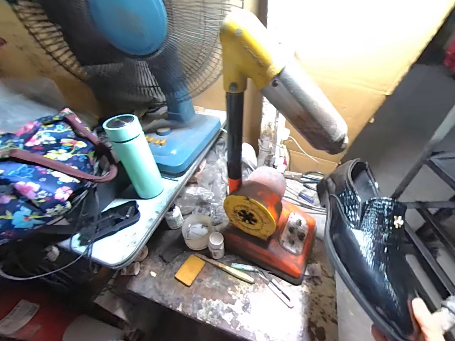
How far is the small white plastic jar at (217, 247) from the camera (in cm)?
54.1
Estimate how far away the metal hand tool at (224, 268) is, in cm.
53.5
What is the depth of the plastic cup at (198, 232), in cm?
59.3
